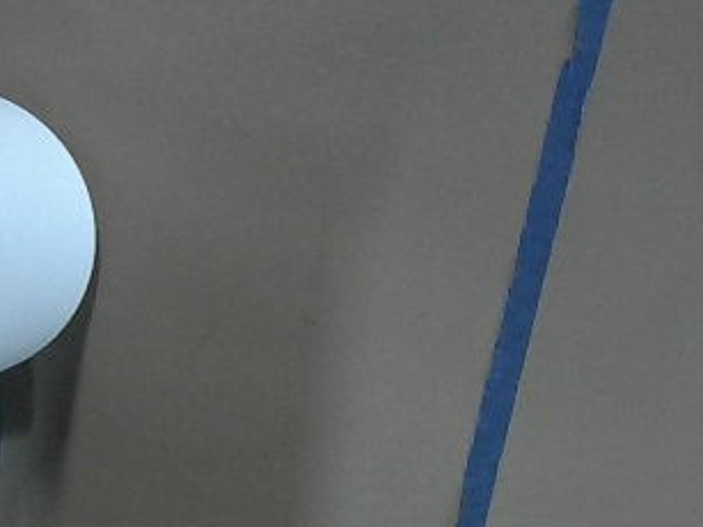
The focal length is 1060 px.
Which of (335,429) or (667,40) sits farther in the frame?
(335,429)

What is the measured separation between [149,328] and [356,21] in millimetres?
114

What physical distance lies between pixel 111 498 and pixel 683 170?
0.674 ft

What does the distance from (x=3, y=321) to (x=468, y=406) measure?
14.0 centimetres

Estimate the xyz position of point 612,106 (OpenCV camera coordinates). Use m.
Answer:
(0.077, -0.046, 0.314)

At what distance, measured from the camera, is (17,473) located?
0.343m

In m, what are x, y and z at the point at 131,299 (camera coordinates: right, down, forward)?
(-0.069, 0.011, 0.334)

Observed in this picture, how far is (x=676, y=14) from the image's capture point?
30.9 centimetres

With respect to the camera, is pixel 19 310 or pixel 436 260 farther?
pixel 436 260

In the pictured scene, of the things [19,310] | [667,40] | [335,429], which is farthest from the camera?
[335,429]

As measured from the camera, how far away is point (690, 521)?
0.322 metres

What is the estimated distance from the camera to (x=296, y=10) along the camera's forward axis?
1.052 ft

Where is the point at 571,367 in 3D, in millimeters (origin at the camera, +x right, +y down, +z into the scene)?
(67, 32, 321)

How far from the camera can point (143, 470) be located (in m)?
0.338

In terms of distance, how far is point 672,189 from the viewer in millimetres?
314

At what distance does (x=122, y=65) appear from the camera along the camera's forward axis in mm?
328

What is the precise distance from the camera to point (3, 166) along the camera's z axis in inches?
10.60

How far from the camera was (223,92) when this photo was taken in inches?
12.81

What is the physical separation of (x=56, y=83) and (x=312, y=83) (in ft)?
0.263

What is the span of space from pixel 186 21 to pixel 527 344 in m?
0.143

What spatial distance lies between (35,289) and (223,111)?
0.270 ft

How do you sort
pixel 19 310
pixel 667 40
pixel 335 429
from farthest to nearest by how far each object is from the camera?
pixel 335 429 → pixel 667 40 → pixel 19 310

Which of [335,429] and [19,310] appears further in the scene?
[335,429]
